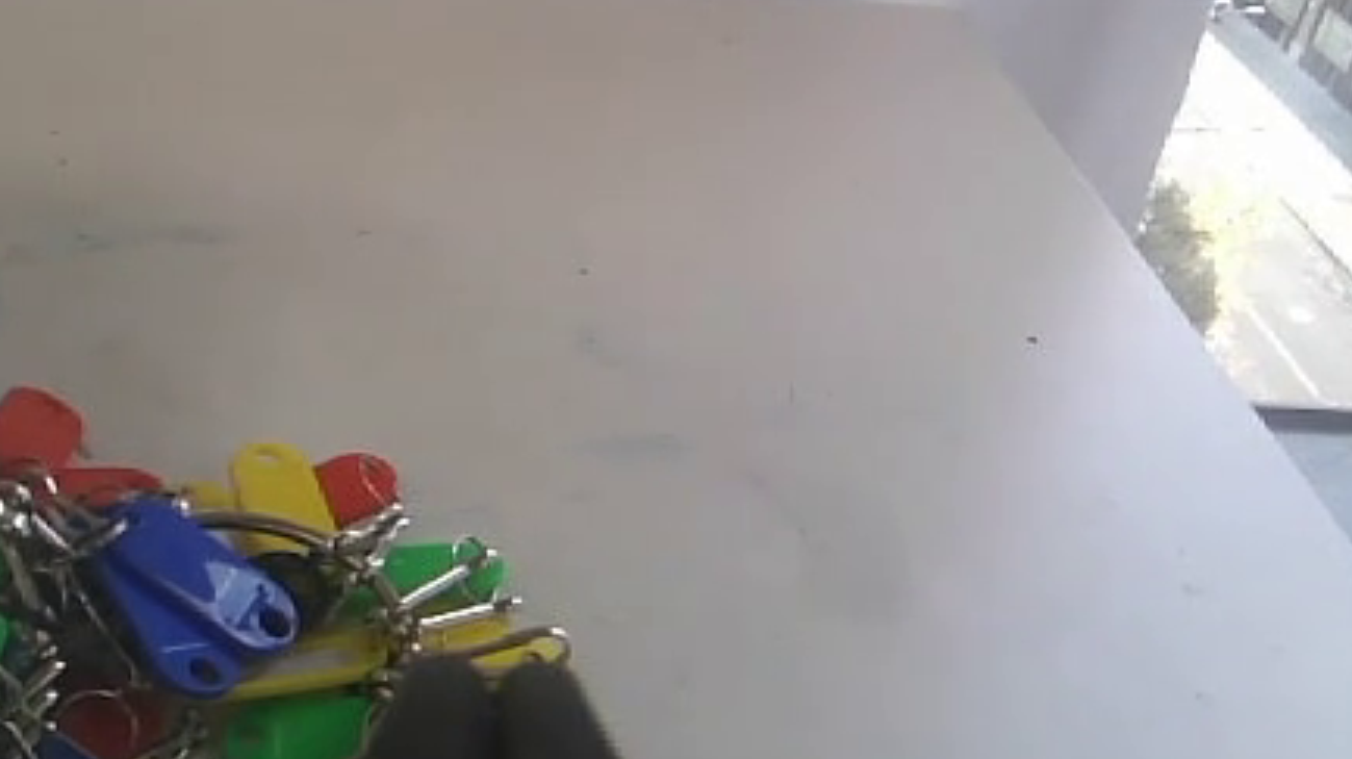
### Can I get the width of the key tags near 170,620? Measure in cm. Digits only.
3.9

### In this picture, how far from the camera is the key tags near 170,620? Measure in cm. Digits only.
33.4

